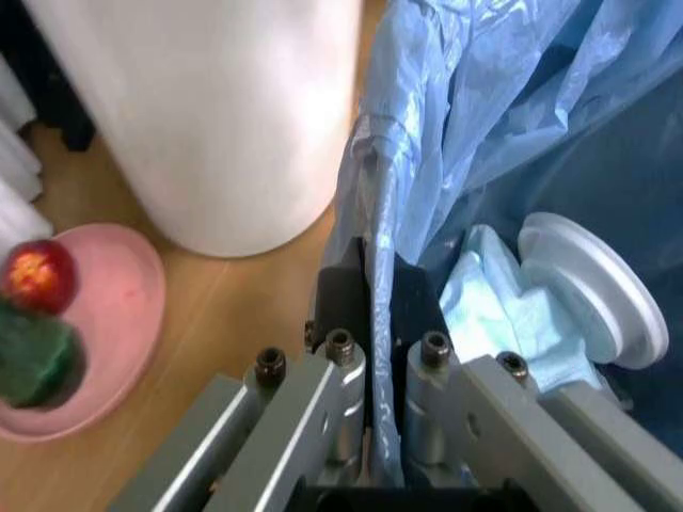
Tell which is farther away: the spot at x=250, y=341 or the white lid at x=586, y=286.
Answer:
the spot at x=250, y=341
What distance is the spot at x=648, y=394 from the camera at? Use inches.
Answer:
8.6 inches
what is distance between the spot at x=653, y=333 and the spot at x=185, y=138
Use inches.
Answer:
16.7 inches
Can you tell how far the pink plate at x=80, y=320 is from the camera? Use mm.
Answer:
452 millimetres
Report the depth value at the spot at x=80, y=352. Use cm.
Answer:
41.8 centimetres
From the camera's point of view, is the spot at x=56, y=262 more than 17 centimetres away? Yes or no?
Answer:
yes
